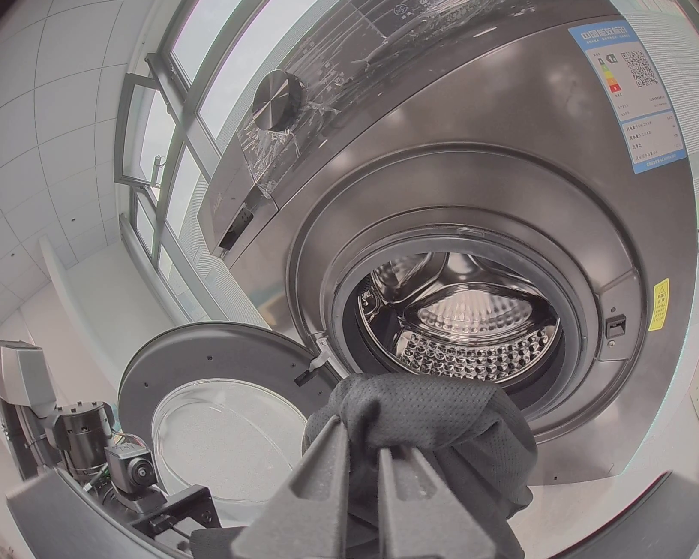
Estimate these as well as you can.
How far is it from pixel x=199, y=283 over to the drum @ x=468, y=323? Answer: ~287.7cm
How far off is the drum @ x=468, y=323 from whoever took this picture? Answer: ~50.3cm
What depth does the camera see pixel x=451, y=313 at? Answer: ~52.8cm
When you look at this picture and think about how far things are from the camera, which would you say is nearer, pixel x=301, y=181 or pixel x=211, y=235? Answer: pixel x=301, y=181
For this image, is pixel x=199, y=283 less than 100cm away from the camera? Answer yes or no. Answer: no
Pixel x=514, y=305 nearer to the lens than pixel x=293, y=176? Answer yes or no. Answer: no
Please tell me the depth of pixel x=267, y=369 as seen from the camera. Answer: ~31.4cm
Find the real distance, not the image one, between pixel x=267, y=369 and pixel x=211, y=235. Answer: ~24.2cm
